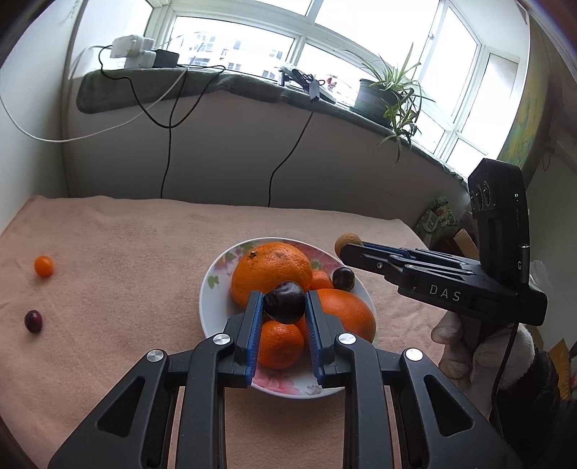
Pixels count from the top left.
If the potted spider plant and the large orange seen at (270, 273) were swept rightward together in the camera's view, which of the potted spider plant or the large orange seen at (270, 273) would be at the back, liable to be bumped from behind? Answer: the large orange
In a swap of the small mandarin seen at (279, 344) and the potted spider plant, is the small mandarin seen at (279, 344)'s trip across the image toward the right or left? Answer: right
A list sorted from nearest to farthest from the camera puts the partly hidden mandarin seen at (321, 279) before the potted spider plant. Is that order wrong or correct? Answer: correct
